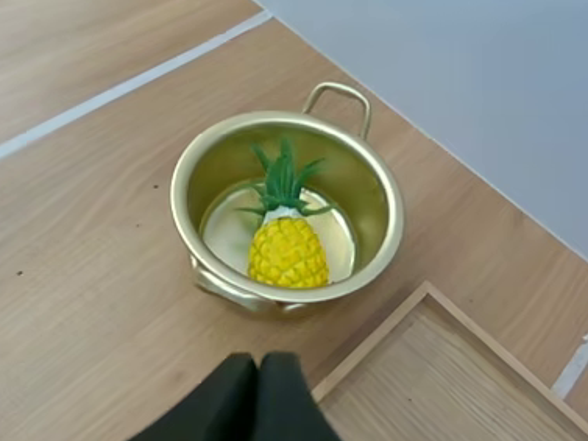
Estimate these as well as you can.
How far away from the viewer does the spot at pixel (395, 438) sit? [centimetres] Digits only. 40.5
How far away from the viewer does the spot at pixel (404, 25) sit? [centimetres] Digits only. 53.0
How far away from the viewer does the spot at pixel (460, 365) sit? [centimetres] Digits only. 44.2
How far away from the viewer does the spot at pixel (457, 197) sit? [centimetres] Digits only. 54.6
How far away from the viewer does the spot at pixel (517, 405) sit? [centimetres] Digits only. 42.9
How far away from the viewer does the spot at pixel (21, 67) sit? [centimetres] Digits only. 55.4
